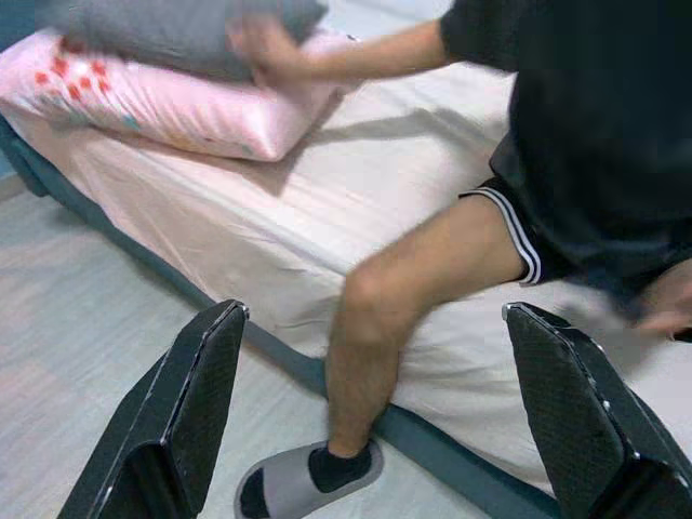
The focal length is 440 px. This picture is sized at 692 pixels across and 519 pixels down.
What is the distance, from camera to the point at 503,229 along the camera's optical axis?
0.515m

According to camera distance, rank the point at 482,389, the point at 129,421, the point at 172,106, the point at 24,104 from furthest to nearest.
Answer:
the point at 24,104 → the point at 172,106 → the point at 482,389 → the point at 129,421

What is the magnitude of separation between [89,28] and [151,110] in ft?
0.542

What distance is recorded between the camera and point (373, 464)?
767mm

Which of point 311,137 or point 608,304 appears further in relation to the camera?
point 311,137

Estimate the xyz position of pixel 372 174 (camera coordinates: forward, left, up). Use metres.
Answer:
(0.669, -0.032, 0.121)

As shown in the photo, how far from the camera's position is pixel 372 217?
1.984ft

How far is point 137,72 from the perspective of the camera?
25.86 inches

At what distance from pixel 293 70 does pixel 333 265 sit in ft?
0.824

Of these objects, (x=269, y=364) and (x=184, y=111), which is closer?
(x=184, y=111)

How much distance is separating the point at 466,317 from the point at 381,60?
32.6 cm

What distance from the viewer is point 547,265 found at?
0.529m

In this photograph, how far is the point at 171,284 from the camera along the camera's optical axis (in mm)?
1061

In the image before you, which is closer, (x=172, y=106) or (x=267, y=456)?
(x=172, y=106)

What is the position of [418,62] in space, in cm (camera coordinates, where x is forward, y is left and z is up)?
(54.1, -8.3, 23.6)

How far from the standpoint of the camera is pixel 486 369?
495 mm

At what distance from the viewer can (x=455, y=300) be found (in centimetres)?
52.7

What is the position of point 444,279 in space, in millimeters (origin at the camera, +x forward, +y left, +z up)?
(507, -107, -29)

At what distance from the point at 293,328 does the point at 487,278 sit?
0.306 m

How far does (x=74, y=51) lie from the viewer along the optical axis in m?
0.697

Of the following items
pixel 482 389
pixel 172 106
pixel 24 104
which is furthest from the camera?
pixel 24 104

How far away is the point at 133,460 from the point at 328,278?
509 millimetres

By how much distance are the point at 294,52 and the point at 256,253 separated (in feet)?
0.899
